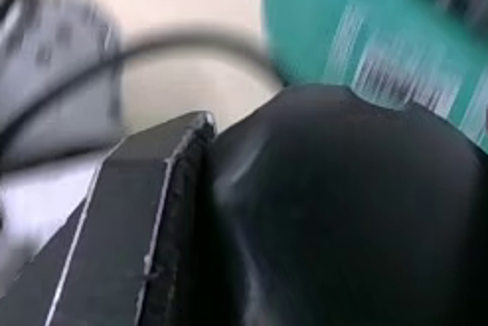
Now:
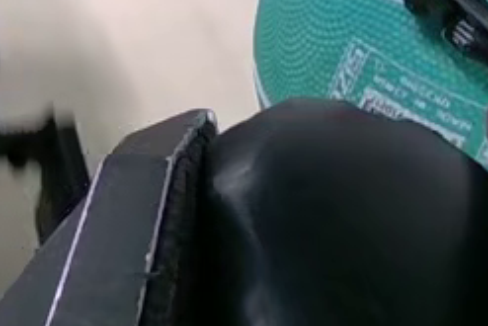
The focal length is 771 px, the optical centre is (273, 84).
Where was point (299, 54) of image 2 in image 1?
[302, 20]
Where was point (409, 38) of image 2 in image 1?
[402, 2]
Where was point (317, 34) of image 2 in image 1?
[317, 1]
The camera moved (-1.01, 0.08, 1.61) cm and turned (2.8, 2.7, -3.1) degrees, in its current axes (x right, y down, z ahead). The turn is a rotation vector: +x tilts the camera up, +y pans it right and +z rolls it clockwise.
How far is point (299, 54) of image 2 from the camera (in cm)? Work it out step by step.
Match in image 1: (302, 20)
Lens distortion: small
Corrected for the turn = (302, 20) rotated by (-2.8, -2.7, 3.1) degrees = (268, 59)
Disparity in x = 268 - 299 = -31 px
Pixels from centre = 268 - 273 = -5 px
Depth = (focal length * move right - pixels from centre * move ahead) / disparity = (771 * (-1.01) - (-5) * 1.61) / (-31) = (-778.71 - (-8.05)) / (-31) = -770.66 / (-31) = 24.9 cm
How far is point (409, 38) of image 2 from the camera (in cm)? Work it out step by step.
Match in image 1: (402, 2)
Lens distortion: small
Corrected for the turn = (402, 2) rotated by (-2.8, -2.7, 3.1) degrees = (368, 46)
Disparity in x = 368 - 409 = -41 px
Pixels from centre = 368 - 273 = 95 px
Depth = (focal length * move right - pixels from centre * move ahead) / disparity = (771 * (-1.01) - 95 * 1.61) / (-41) = (-778.71 - 152.95) / (-41) = -931.66 / (-41) = 22.7 cm
